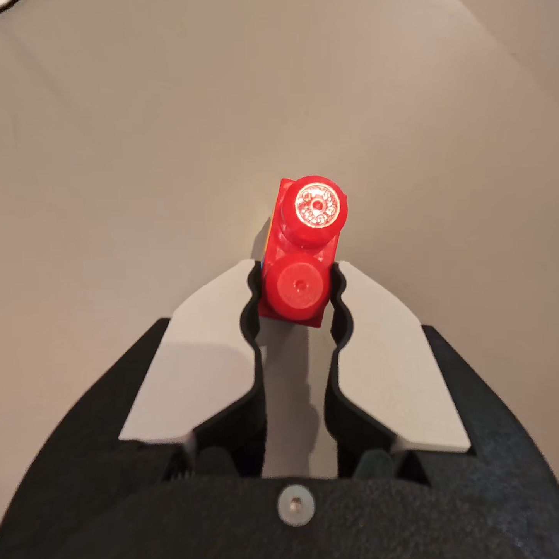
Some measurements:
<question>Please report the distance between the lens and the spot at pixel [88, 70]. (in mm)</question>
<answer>The spot at pixel [88, 70] sits about 195 mm away.</answer>
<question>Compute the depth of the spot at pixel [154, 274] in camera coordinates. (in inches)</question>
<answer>7.5 in, roughly.</answer>
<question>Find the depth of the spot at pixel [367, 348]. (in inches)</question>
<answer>3.3 in.</answer>
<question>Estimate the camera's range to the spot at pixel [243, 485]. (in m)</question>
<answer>Approximately 0.051 m.</answer>
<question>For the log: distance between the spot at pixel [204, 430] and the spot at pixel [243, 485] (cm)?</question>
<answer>Best guess: 1.6 cm.</answer>
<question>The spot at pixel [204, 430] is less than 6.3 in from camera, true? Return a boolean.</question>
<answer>True</answer>
